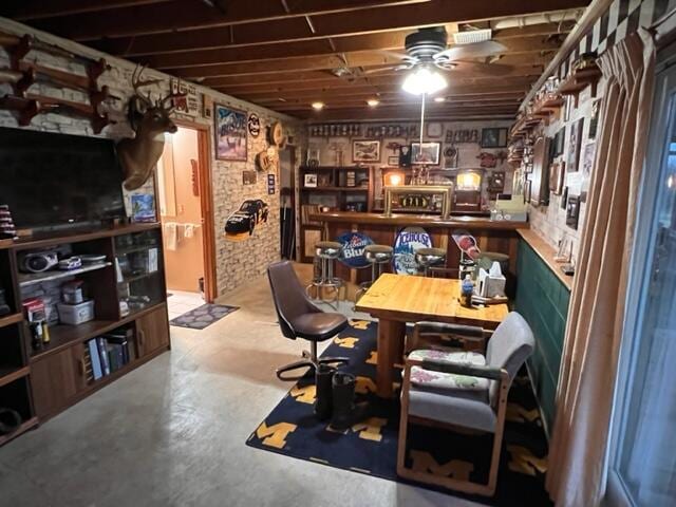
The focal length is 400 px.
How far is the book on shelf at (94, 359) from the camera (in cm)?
299.0
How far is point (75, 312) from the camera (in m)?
3.062
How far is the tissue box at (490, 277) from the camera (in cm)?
283.0
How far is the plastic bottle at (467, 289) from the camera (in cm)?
277.7
